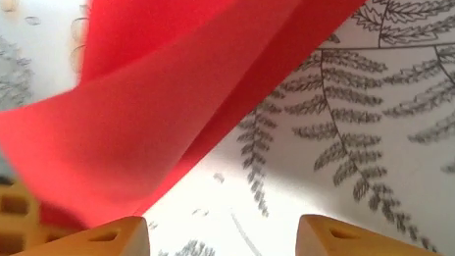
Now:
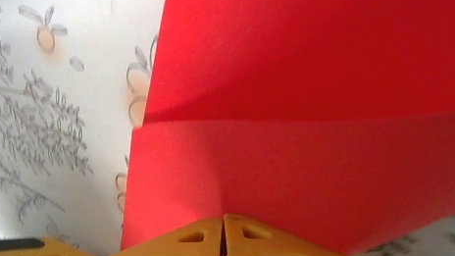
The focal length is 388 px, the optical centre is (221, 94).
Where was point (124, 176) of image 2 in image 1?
hidden
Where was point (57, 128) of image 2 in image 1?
[7, 81]
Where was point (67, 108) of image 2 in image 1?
[19, 61]
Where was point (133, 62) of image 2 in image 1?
[78, 16]
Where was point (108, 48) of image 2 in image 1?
[60, 5]
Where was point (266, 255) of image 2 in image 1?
on the gripper
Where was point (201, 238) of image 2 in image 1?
on the gripper
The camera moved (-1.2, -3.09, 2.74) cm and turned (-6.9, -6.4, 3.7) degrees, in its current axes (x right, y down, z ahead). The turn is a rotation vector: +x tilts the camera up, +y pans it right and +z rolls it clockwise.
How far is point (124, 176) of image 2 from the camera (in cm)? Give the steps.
Same point in image 1: hidden, so can't triangulate
Depth ≈ 12.1 cm
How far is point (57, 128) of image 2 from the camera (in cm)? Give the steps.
Same point in image 1: (7, 81)
Lens distortion: small
Without the rotation = (7, 81) rotated by (6.9, 6.4, -3.7) degrees = (57, 48)
Disparity in y = 48 − 128 = -80 px
Pixels from centre = 48 − 94 = -46 px
Depth = (focal length × move down − pixels from centre × move ahead) ÷ disparity = (388 × (-3.09) − (-46) × 2.74) ÷ (-80) = (-1198.92 − (-126.04)) ÷ (-80) = -1072.88 ÷ (-80) = 13.4 cm
